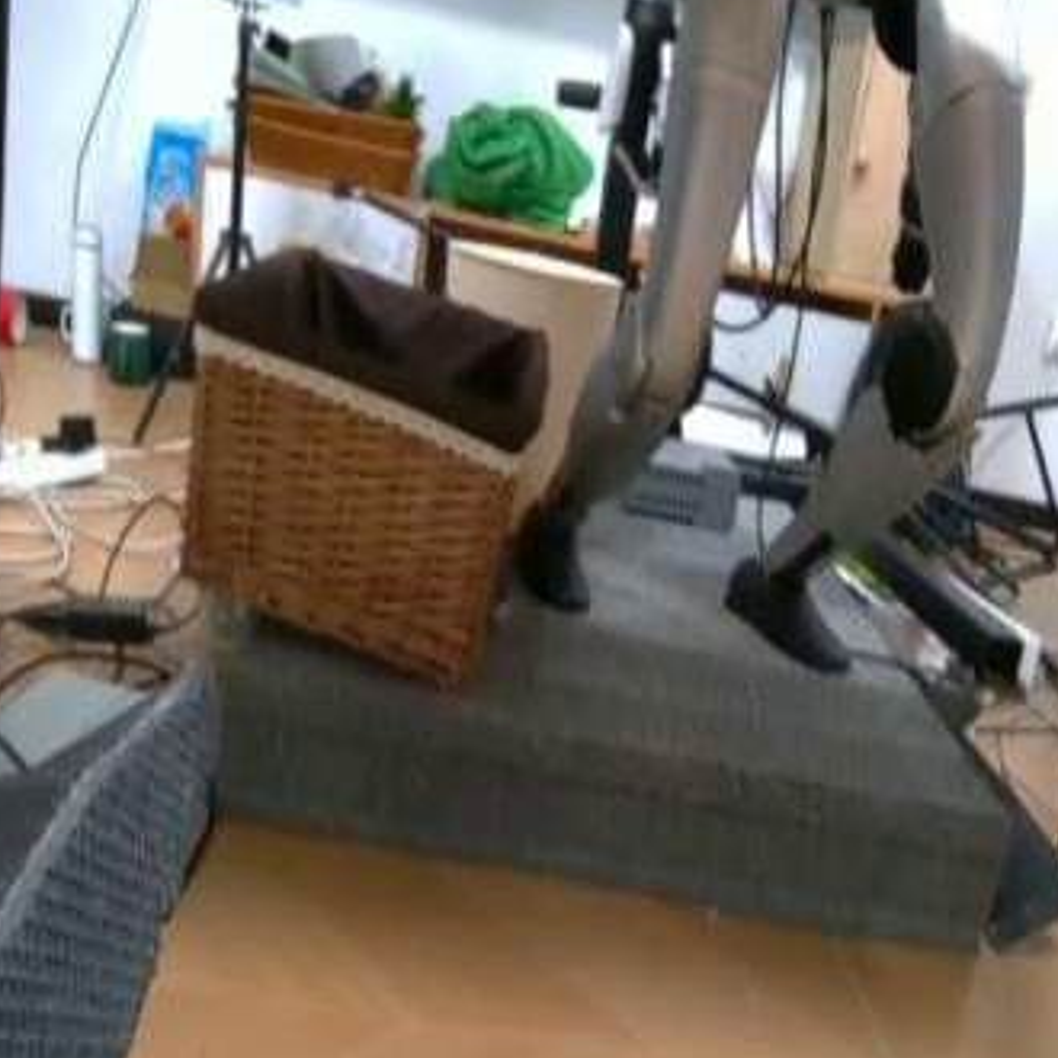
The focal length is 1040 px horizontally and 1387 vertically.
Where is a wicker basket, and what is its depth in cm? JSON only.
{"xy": [347, 511], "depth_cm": 97.0}
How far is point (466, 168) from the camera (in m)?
2.246
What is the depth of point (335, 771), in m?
0.974
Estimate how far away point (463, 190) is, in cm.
226.4
